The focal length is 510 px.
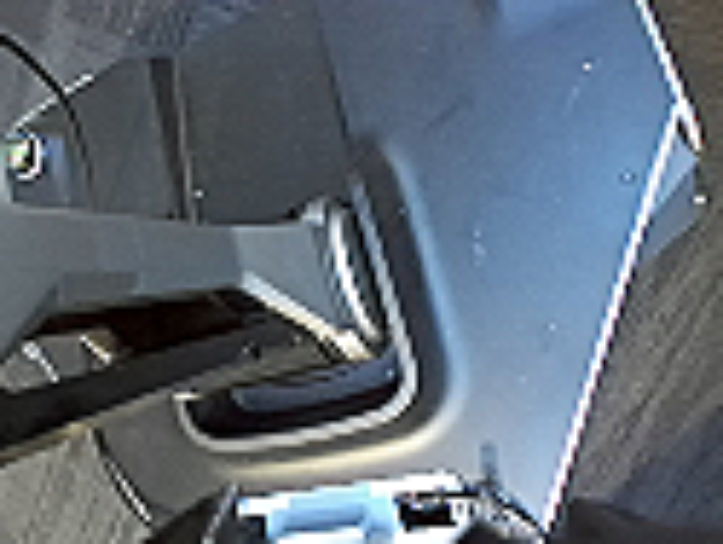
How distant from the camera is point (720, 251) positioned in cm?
66.5

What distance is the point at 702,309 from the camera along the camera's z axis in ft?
2.19

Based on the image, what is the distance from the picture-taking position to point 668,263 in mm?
674

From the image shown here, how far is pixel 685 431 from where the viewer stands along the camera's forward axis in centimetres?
67.0

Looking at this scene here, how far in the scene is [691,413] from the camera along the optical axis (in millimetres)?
668

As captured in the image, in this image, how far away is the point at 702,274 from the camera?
26.22 inches

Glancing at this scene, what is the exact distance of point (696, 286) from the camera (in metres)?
0.67

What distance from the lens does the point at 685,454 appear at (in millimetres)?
670

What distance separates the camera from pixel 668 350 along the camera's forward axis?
671 millimetres
